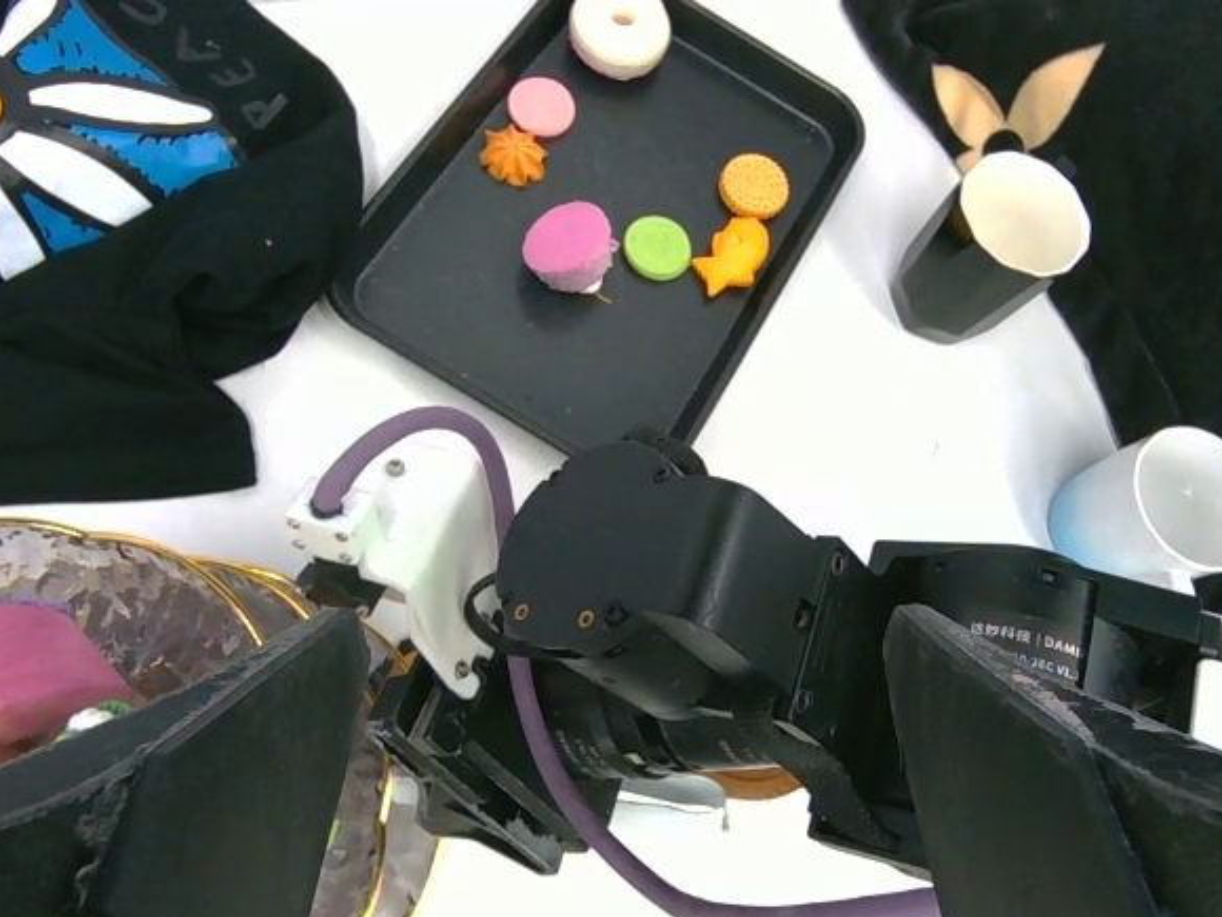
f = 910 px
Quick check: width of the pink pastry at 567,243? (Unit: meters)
0.054 m
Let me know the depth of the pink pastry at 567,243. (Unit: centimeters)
54.9 cm
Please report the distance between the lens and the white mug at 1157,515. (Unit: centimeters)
55.9 cm
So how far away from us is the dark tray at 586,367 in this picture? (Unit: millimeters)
565 mm
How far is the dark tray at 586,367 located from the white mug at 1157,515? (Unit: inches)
14.3 in
